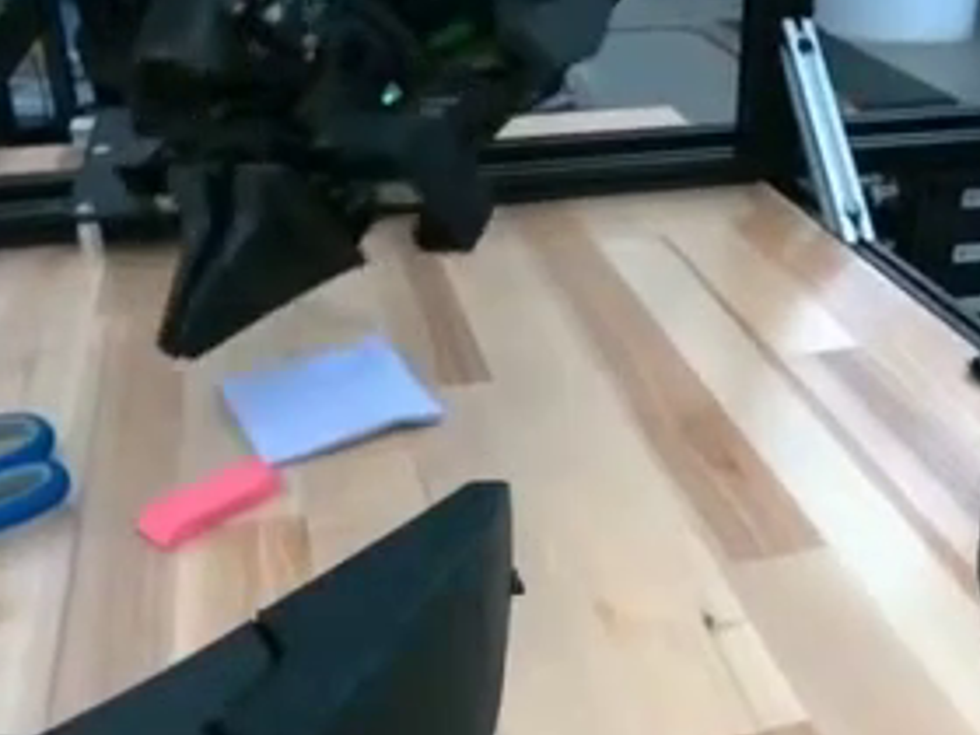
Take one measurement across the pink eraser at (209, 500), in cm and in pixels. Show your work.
Actual size ≈ 5.1 cm
Opposite edges: (146, 534), (272, 467)
Size in pixels = √((272 - 146)² + (534 - 467)²) = 143 px
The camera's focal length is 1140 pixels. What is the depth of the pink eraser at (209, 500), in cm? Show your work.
Depth = focal length · actual size / size in pixels = 1140 · 5.1 / 143 = 40.7 cm
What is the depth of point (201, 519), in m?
0.405
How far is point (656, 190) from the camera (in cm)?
75.1
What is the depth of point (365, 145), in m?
0.422
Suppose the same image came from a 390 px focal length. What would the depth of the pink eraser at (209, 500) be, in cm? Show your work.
Depth = focal length · actual size / size in pixels = 390 · 5.1 / 143 = 13.9 cm
